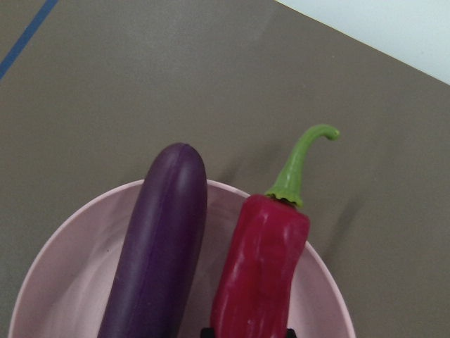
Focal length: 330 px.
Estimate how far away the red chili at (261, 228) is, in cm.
14.1
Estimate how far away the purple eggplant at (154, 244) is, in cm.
17.4
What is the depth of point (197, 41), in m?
0.247
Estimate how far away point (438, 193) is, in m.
0.199
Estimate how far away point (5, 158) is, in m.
0.258
